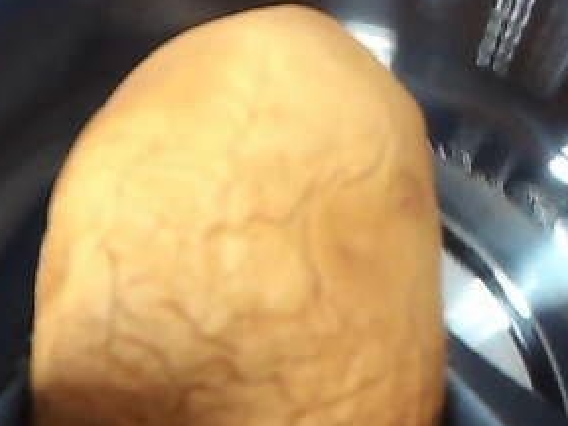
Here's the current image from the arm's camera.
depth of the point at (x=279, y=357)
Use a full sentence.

From the viewpoint of this photo, the point at (x=279, y=357) is 8.7 centimeters away.

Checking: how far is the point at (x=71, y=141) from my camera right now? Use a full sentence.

Measured from the camera, the point at (x=71, y=141) is 20.0 centimeters away.

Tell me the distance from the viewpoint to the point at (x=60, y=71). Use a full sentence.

The point at (x=60, y=71) sits 18.7 centimeters from the camera.

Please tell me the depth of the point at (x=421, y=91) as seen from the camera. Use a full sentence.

The point at (x=421, y=91) appears at a camera distance of 18.8 centimeters.

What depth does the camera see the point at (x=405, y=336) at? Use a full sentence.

Relative to the camera, the point at (x=405, y=336) sits at a depth of 9.6 centimeters.

